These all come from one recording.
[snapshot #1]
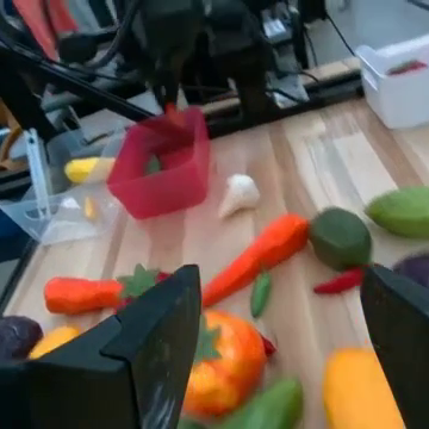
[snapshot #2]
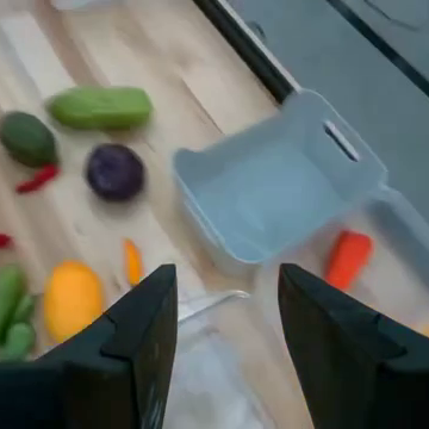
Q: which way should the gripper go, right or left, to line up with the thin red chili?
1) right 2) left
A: 2) left
